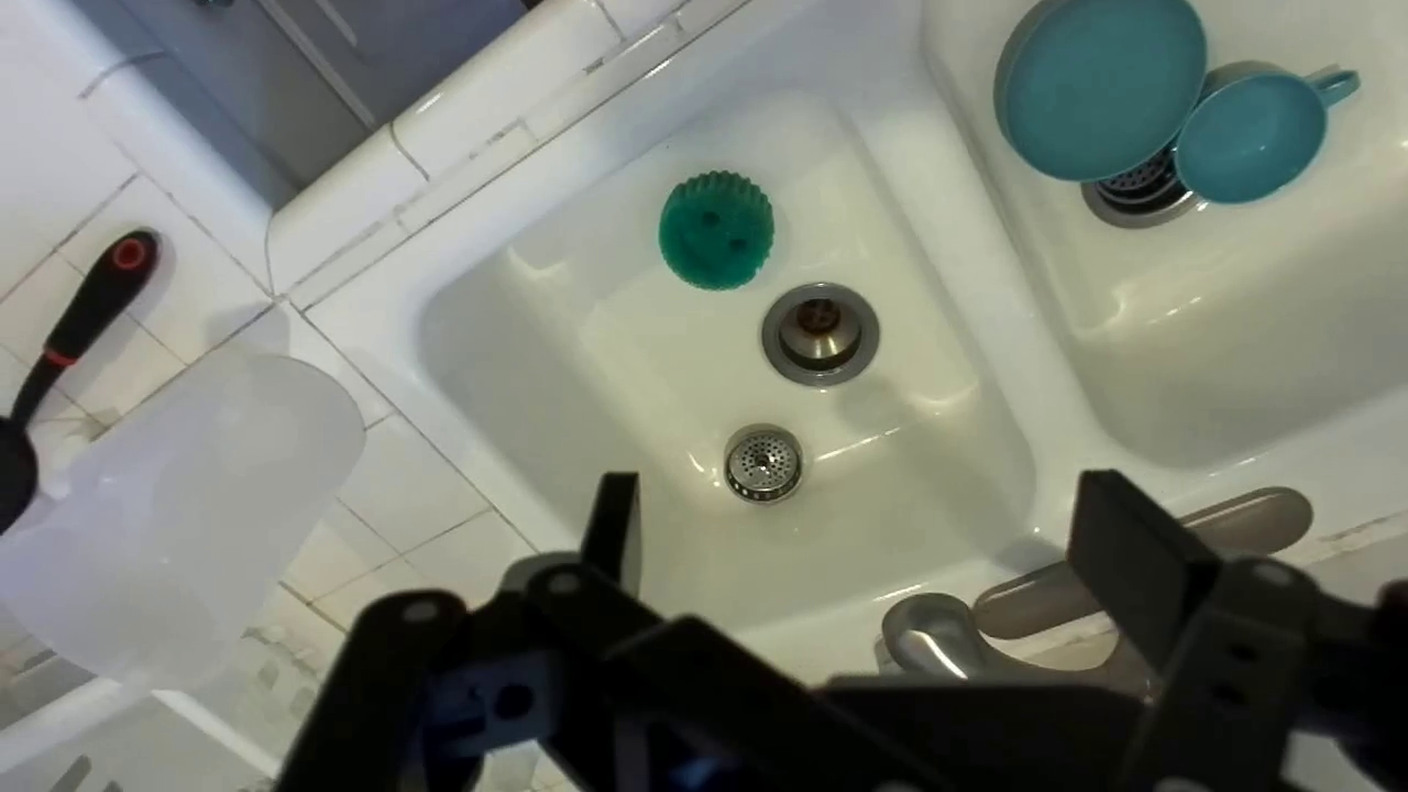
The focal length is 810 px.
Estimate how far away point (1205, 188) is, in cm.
64.0
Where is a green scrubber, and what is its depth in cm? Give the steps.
Position in the image: (718, 230)
Edge pixels: (704, 290), (728, 171)
Size in pixels = √((728 - 704)² + (290 - 171)²) = 121 px
Actual size ≈ 10.3 cm
Depth = focal length × actual size / size in pixels = 810 × 10.3 / 121 = 69.0 cm
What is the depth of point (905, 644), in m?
0.454
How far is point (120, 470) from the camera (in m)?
0.475
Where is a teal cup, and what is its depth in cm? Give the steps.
Position in the image: (1252, 136)
Edge pixels: (1204, 88), (1315, 157)
Size in pixels = √((1315 - 1204)² + (157 - 88)²) = 131 px
Actual size ≈ 9.8 cm
Depth = focal length × actual size / size in pixels = 810 × 9.8 / 131 = 60.6 cm
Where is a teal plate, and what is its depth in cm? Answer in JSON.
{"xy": [1107, 87], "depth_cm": 61.0}
